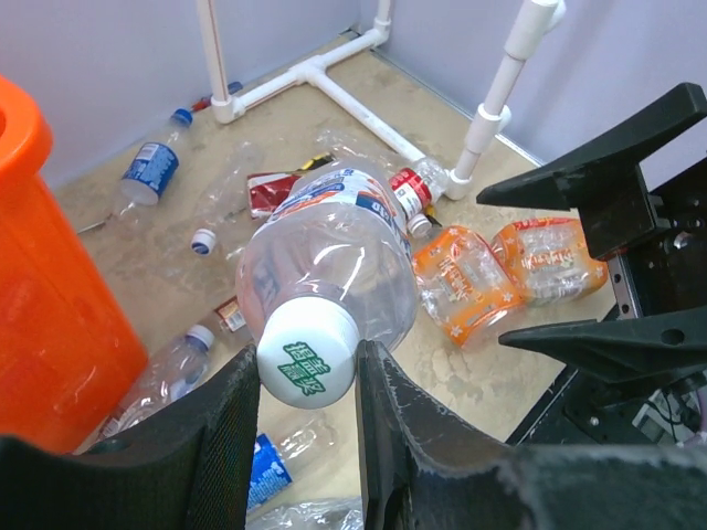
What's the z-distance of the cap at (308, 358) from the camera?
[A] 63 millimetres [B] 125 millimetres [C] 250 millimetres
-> B
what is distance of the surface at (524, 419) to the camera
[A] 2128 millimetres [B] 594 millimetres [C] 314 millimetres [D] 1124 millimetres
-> B
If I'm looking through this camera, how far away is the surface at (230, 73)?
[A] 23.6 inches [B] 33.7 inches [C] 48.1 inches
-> B
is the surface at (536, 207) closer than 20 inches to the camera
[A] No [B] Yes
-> B
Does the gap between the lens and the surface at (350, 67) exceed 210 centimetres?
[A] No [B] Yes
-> A
